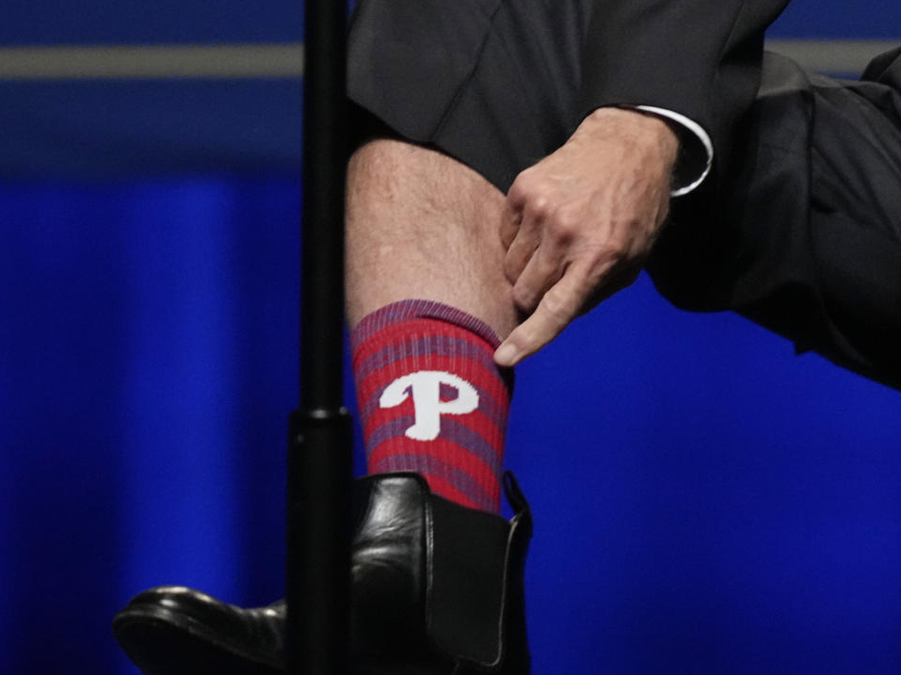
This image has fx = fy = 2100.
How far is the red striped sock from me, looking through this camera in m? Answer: 1.56
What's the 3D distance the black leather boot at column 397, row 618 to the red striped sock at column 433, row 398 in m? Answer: 0.19
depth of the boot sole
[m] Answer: 1.34
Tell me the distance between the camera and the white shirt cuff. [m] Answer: 1.62
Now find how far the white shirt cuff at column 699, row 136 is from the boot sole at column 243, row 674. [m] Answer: 0.56
